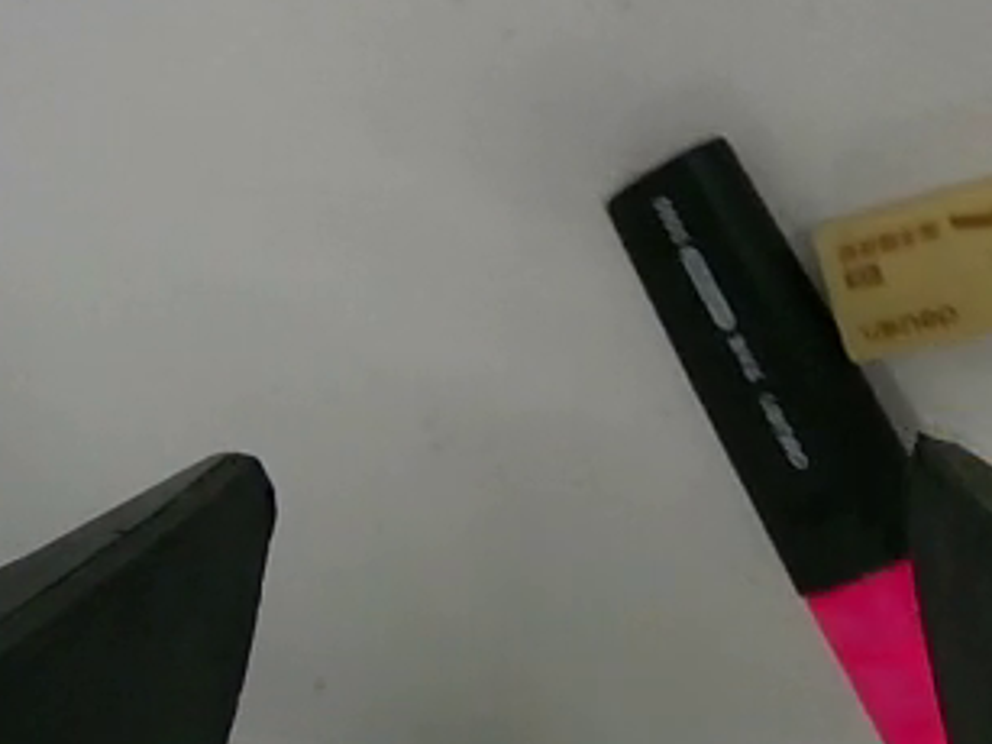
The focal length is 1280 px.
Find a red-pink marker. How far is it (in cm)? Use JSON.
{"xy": [812, 448], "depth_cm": 20.1}
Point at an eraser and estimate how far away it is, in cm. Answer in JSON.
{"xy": [951, 266], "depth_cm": 18.8}
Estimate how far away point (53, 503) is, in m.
0.292
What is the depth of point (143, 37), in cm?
25.2
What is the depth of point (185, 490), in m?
0.128
